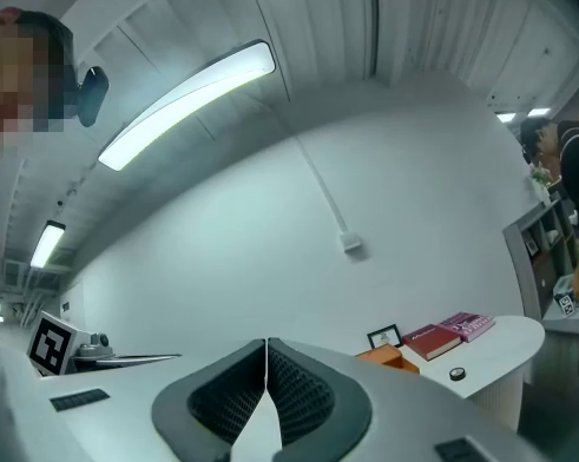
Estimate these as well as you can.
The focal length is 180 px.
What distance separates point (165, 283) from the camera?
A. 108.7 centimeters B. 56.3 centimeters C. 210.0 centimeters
A.
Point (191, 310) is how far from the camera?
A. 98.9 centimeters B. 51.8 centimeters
A.
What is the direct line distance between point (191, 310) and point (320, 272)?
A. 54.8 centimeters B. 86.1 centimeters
B.
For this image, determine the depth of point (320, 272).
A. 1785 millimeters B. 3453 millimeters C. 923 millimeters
C.
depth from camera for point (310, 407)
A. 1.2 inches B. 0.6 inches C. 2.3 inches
C.
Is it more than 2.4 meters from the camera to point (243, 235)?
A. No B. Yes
A.
